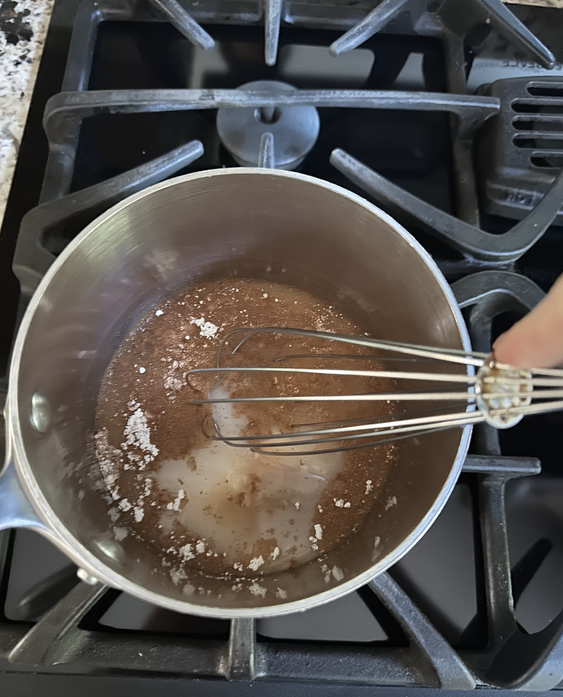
What's the distance to the burner cap from the camera position?
=> 400 millimetres
Let me know the depth of pixel [224, 351].
=> 436 millimetres
I need the actual distance from the burner cap at [271, 121] to the pot rim at [106, 572], not the on-screen one.
=> 255 millimetres
If I drew a straight line from pixel [308, 549] to pixel [224, 351], how long would it be?
=> 129 millimetres
distance camera the pot rim
=> 307 millimetres
In the actual world, pixel [44, 23] is how far from pixel [192, 567]?
=> 333 millimetres
